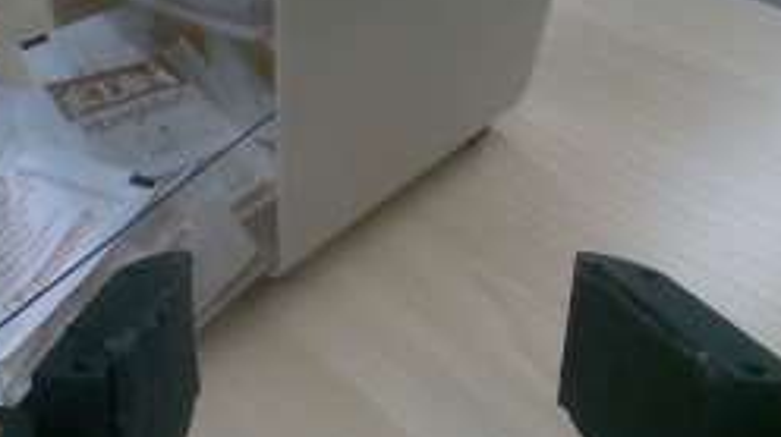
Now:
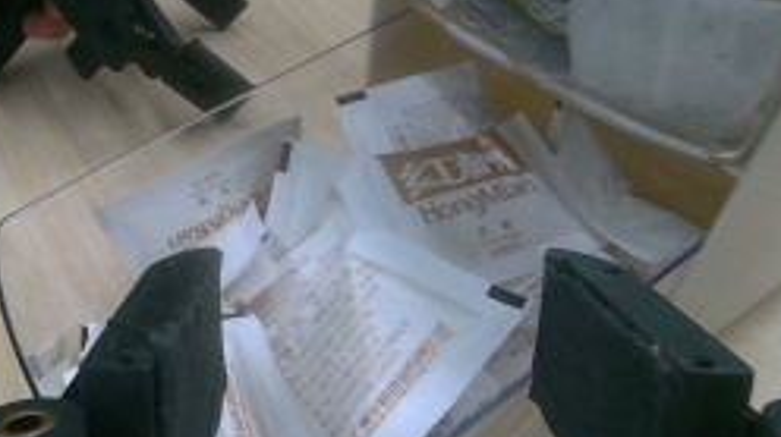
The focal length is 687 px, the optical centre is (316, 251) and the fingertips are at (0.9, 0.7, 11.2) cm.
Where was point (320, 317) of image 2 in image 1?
out of view
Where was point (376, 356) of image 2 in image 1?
[31, 244]
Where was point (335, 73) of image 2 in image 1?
[24, 23]
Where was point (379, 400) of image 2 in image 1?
[33, 279]
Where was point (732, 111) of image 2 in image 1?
out of view
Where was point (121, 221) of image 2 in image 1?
out of view
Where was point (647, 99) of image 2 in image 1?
out of view
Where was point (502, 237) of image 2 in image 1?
[160, 140]
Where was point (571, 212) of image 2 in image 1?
[224, 113]
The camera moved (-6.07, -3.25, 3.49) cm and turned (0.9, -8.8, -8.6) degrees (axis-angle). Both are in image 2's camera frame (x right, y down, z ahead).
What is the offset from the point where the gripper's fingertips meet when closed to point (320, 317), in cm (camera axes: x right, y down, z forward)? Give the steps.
Match in image 1: out of view, so can't triangulate
Depth: about 15.4 cm
Right of the camera = (x - centre x) * depth / focal length = (320 - 316) * 15.4 / 687 = 0.1 cm
Down from the camera = (y - centre y) * depth / focal length = (317 - 251) * 15.4 / 687 = 1.5 cm
Offset = (right, down, depth) - fingertips = (0.1, 1.5, 15.4) - (0.9, 0.7, 11.2) = (-0.8, 0.8, 4.2) cm
Is that point where the fingertips would close? no
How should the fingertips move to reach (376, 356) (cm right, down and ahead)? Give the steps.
Match in image 1: (31, 244)
Lens distortion: small
Without the rotation = (31, 244) rotated by (-0.9, 8.8, 8.6) degrees = (151, 222)
Parallax in x = 151 - 376 = -225 px
Pixels from centre = 151 - 316 = -165 px
Depth = (focal length * move right - pixels from centre * move ahead) / parallax = (687 * (-6.07) - (-165) * 3.49) / (-225) = (-4170.09 - (-575.85)) / (-225) = -3594.24 / (-225) = 16.0 cm
Right of the camera = (x - centre x) * depth / focal length = (376 - 316) * 16.0 / 687 = 1.4 cm
Down from the camera = (y - centre y) * depth / focal length = (356 - 251) * 16.0 / 687 = 2.4 cm
Offset = (right, down, depth) - fingertips = (1.4, 2.4, 16.0) - (0.9, 0.7, 11.2) = (0.5, 1.7, 4.8) cm
Is that point where the fingertips would close? no
